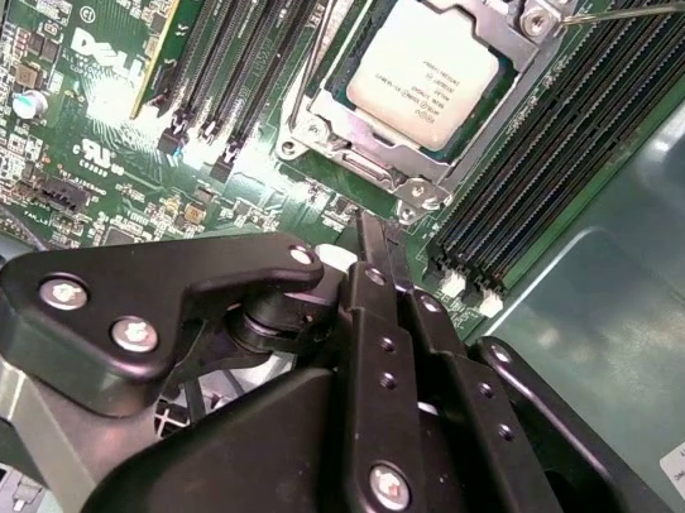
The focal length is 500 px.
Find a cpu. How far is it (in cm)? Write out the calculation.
Location: (427, 72)
Endpoints: (374, 38), (477, 103)
Size in pixels = √((477 - 374)² + (103 - 38)²) = 122 px
True size ≈ 4.3 cm
Distance from the camera = focal length · true size / size in pixels = 500 · 4.3 / 122 = 17.6 cm
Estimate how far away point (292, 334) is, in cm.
11.5
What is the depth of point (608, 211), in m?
0.20
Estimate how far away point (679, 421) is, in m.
0.14
